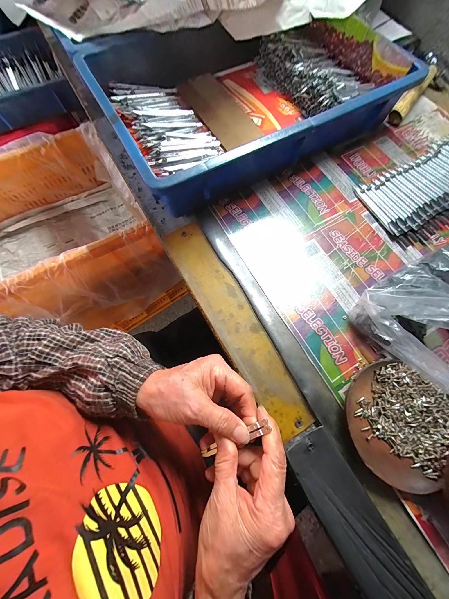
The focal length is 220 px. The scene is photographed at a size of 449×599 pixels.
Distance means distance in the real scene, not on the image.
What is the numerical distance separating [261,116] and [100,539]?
55.8cm

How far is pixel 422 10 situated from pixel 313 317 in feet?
2.005

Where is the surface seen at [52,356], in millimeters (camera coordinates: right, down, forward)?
(-189, 63, 243)

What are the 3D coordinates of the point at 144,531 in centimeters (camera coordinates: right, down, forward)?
(-7.0, 20.3, 19.4)

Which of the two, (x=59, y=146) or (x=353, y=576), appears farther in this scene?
(x=59, y=146)

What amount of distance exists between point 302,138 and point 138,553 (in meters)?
0.460

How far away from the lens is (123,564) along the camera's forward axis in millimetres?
164

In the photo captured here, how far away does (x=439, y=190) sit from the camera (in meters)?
0.328

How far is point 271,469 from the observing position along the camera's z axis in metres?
0.178

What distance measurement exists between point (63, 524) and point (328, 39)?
2.316ft

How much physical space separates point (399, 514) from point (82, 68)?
0.661 metres

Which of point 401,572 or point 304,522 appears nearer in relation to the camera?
point 401,572

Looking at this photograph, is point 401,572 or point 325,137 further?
point 325,137

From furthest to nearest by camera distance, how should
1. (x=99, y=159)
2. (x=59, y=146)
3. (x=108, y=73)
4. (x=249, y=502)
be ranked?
(x=99, y=159) → (x=59, y=146) → (x=108, y=73) → (x=249, y=502)

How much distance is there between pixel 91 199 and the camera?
0.675 m

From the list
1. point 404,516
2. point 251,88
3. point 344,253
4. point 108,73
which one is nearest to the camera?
point 404,516

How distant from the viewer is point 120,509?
0.192 metres

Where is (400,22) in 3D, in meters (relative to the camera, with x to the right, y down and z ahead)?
(0.338, -0.530, 0.426)

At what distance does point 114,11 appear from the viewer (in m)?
0.330

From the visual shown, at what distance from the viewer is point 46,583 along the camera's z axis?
140 millimetres

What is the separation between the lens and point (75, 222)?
0.666m

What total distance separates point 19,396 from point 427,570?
1.331ft

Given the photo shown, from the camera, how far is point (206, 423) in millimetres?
198
